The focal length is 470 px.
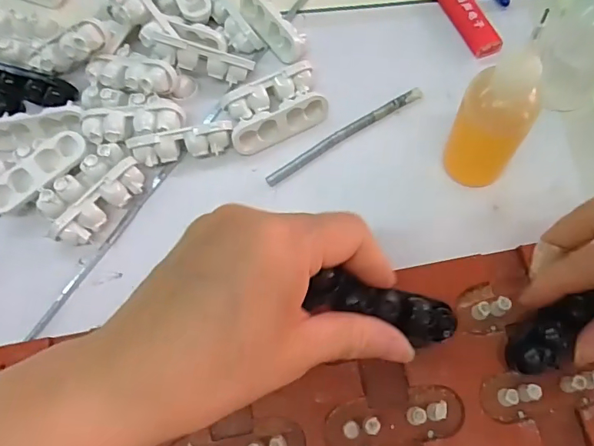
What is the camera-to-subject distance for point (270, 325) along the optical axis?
0.160 m

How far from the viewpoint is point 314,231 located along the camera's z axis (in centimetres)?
16.6

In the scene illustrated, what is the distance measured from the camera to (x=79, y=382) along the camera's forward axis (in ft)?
0.506

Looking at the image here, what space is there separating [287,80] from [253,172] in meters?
0.063

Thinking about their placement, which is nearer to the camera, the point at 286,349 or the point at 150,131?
the point at 286,349

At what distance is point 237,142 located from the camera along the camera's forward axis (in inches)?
11.32

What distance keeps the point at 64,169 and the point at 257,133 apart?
0.115 metres

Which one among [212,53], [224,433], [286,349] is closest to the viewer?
[286,349]

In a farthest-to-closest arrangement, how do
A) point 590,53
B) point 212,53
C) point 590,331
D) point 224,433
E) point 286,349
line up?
point 212,53 > point 590,53 > point 224,433 > point 590,331 > point 286,349

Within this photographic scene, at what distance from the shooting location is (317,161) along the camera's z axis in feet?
0.952

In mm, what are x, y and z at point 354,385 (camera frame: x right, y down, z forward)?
(28, 78, 224)

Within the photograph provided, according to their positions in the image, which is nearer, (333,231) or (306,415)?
(333,231)

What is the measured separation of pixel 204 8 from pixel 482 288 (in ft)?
0.840

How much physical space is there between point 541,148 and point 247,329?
0.227 m

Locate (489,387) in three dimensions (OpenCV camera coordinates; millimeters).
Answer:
(92, 78, 218)

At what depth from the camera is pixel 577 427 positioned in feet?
0.682

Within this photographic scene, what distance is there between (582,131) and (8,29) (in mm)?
390

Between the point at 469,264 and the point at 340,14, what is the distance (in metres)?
0.208

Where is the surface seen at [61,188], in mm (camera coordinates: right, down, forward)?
(-135, -20, 283)

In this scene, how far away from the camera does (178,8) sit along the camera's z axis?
0.329 meters

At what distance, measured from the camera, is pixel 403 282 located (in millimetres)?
236

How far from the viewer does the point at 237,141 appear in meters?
0.287

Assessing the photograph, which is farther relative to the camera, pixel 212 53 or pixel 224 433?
pixel 212 53
